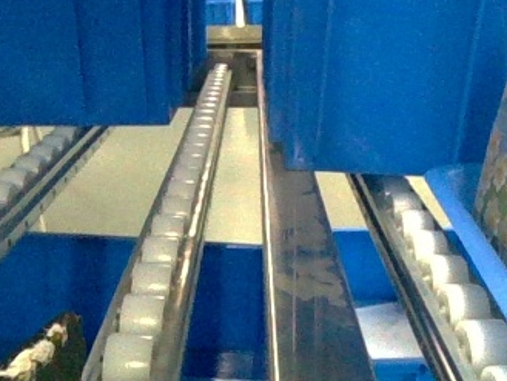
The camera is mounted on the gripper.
how far do the fingers have to go forward to get to the conveyor at (167, 272)
[centimeters]
Answer:
about 22.0cm
can u tell if the conveyor at (167, 272) is left or right of gripper
Answer:
left
